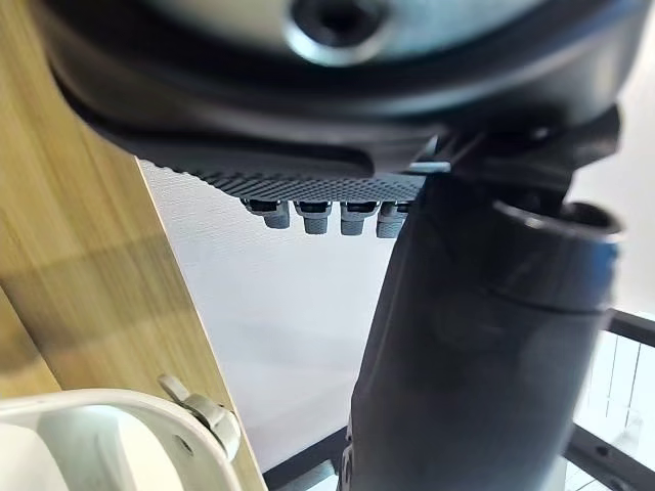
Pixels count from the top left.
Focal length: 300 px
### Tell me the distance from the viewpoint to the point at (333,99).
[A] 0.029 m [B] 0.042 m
[B]

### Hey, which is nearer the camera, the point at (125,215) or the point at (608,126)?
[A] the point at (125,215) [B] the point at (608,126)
[B]

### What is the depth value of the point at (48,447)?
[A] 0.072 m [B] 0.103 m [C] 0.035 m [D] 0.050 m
[B]

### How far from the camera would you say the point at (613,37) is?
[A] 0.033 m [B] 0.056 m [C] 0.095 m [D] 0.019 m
[A]

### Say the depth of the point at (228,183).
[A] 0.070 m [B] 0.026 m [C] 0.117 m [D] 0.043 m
[A]

